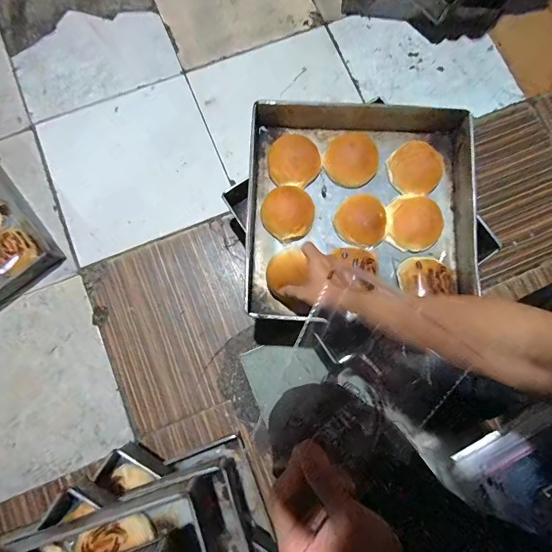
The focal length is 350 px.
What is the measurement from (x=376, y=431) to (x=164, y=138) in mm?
816

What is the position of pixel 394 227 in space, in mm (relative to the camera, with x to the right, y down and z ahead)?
(236, -97, 691)

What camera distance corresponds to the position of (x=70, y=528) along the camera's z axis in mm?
457

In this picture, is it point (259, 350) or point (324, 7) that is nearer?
point (259, 350)

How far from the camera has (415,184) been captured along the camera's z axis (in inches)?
26.82

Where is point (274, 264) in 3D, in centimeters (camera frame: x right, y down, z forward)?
(-0.2, -1.9, 60.4)

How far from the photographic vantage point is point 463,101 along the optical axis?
0.919m

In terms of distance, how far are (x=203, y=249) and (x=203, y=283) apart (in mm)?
82

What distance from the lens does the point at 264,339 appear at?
80.1 centimetres

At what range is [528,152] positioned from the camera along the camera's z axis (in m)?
0.889

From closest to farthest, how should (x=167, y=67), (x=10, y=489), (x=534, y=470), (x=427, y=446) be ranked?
(x=534, y=470) → (x=427, y=446) → (x=10, y=489) → (x=167, y=67)

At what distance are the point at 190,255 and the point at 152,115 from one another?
1.256ft

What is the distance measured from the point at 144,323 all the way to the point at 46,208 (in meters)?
0.376

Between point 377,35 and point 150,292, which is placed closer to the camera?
point 150,292

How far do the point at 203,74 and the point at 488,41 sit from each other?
76.8cm

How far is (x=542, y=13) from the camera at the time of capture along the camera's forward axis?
0.972 meters

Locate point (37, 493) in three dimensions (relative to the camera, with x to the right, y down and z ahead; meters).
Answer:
(-0.499, 0.455, 0.725)

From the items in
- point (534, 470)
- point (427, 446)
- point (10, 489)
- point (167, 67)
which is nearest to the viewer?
point (534, 470)

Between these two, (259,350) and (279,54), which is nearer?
(259,350)

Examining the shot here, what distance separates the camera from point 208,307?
0.801 meters

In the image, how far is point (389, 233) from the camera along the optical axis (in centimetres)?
69.4

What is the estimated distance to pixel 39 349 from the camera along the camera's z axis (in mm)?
790

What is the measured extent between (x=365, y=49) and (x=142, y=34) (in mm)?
598
